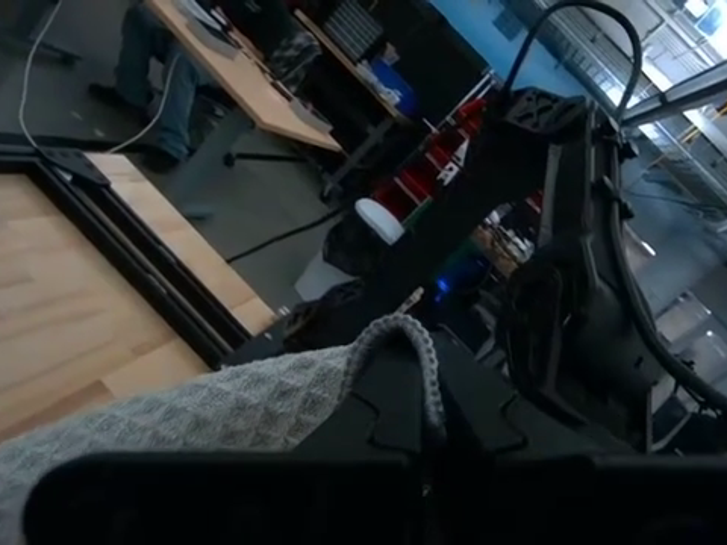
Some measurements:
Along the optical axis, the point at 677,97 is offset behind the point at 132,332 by 2.63 m.
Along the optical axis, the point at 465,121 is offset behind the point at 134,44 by 1.38 m.
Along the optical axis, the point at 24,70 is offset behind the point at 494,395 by 2.31 m.
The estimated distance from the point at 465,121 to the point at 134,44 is 2.47 m.
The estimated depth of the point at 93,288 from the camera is 0.50 m.
